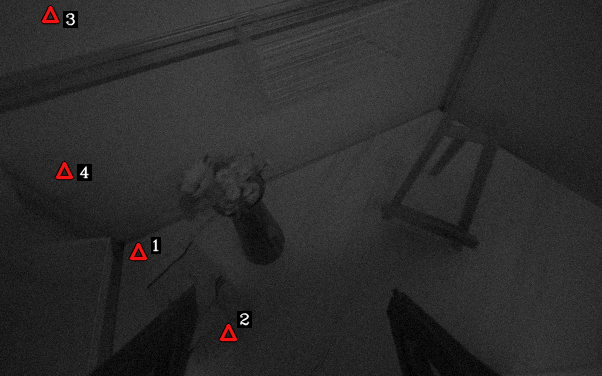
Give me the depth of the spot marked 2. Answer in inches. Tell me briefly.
Approximately 16.2 inches.

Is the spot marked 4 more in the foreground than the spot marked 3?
no

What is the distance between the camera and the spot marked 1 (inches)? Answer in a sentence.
It's about 22.4 inches away.

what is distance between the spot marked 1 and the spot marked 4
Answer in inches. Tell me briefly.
About 9.5 inches.

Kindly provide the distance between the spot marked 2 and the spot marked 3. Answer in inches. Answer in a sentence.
They're about 22.1 inches apart.

